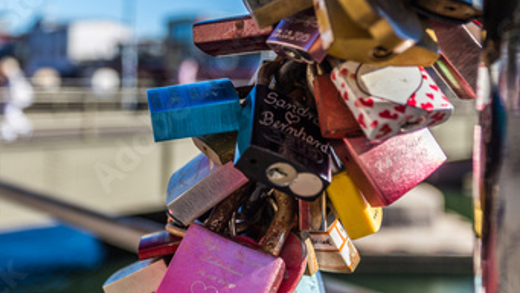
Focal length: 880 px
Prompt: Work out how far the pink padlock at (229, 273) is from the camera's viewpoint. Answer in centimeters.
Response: 36.4 centimeters

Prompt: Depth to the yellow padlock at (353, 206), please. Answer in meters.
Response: 0.375 meters

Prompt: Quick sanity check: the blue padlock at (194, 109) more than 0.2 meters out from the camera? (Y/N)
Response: Y

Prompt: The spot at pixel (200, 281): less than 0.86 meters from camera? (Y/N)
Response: Y

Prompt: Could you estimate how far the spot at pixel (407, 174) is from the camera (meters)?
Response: 0.362 meters

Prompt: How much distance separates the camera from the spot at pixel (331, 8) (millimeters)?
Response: 301 millimeters

